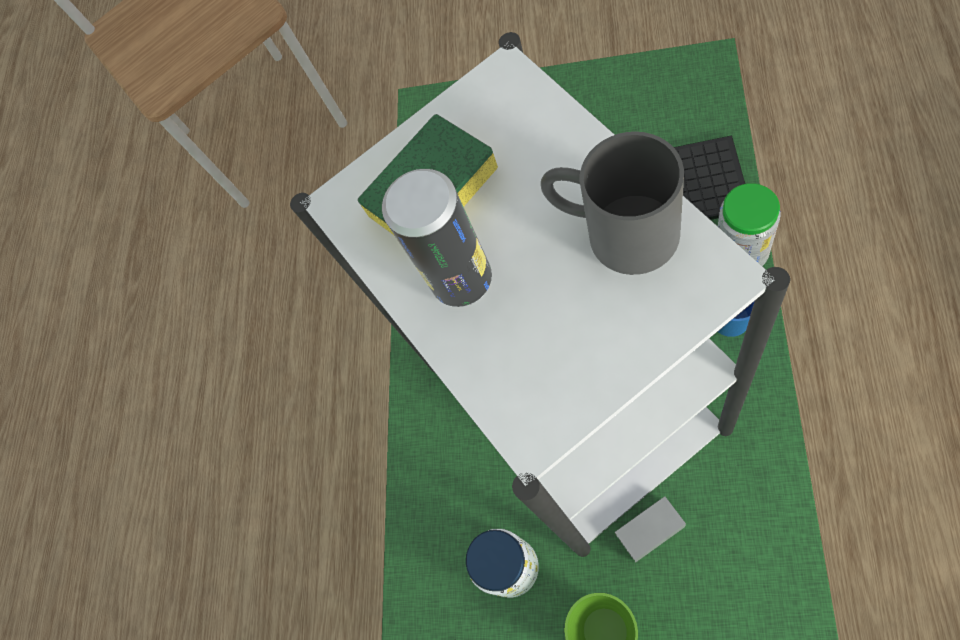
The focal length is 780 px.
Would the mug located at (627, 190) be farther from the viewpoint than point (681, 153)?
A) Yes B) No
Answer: B)
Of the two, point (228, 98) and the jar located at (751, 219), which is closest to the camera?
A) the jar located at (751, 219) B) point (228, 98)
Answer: A)
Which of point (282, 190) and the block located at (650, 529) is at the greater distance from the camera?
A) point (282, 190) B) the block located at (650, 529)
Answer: A)
